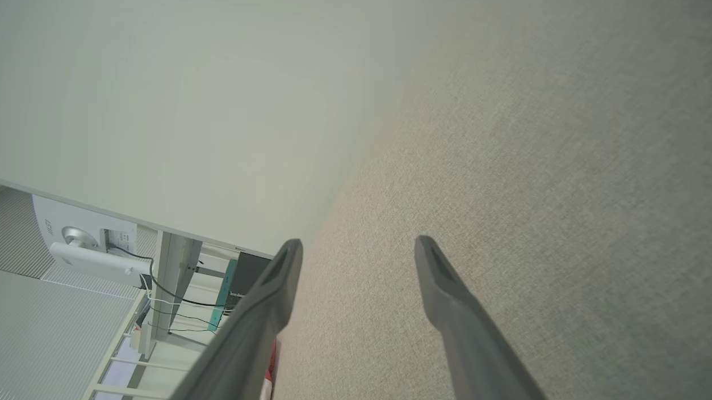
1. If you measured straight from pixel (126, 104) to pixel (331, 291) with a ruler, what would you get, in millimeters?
About 706 millimeters
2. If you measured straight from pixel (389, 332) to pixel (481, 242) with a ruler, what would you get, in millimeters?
About 109 millimeters
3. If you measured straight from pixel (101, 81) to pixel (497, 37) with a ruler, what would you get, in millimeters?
About 818 millimeters
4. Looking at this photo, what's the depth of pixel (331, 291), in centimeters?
About 34.4 centimeters
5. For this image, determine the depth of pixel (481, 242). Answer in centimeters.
About 17.1 centimeters
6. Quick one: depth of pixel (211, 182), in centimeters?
About 81.9 centimeters
